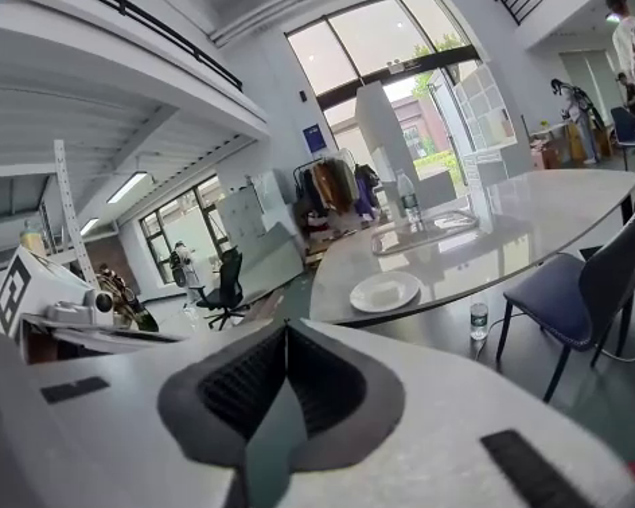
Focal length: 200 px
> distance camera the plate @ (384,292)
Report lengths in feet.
1.5ft
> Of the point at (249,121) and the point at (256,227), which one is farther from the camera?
the point at (256,227)
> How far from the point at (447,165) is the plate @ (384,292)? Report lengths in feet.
15.1ft
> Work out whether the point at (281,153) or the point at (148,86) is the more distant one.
the point at (281,153)
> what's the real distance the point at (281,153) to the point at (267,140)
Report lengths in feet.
1.3ft
